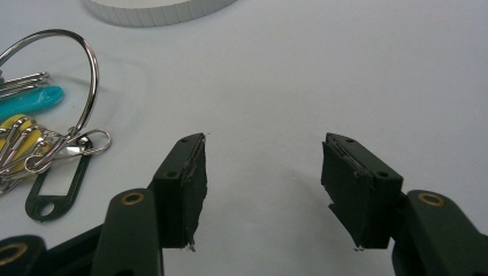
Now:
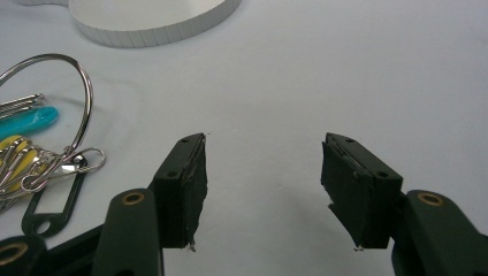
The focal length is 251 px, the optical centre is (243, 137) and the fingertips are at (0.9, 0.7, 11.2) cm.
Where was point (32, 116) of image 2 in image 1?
[37, 95]
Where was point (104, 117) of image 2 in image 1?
[110, 98]
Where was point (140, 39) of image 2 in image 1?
[149, 18]
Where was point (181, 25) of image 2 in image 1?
[192, 4]
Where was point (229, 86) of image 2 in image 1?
[240, 71]
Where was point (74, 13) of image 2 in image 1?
out of view
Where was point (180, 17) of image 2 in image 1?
out of view
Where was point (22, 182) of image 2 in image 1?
[25, 162]
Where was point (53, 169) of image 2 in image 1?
[57, 150]
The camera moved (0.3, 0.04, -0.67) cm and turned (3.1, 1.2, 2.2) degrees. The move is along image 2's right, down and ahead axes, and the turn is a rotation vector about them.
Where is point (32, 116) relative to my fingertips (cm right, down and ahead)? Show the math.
In image 1: (37, 95)
Lens distortion: small
Corrected for the turn = (37, 95) rotated by (-3.1, -1.2, -2.2) degrees = (28, 116)
Shift in x = 28 - 32 = -4 px, too small to triangulate
Depth by eye ~ 16.2 cm
Right of the camera ~ -13.8 cm
Down from the camera ~ -1.4 cm
Offset = (right, down, depth) - fingertips = (-13.8, -1.4, 16.2) - (0.9, 0.7, 11.2) = (-14.7, -2.1, 5.0) cm
Would the fingertips close on that exact spot? no
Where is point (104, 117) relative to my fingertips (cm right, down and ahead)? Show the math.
In image 1: (110, 98)
Lens distortion: small
Corrected for the turn = (110, 98) rotated by (-3.1, -1.2, -2.2) degrees = (103, 117)
Shift in x = 103 - 104 = -1 px, too small to triangulate
Depth by eye ~ 16.6 cm
Right of the camera = (x - centre x) * depth / focal length = (104 - 243) * 16.6 / 251 = -9.2 cm
Down from the camera = (y - centre y) * depth / focal length = (117 - 137) * 16.6 / 251 = -1.3 cm
Offset = (right, down, depth) - fingertips = (-9.2, -1.3, 16.6) - (0.9, 0.7, 11.2) = (-10.1, -2.0, 5.4) cm
Would the fingertips close on that exact spot? no
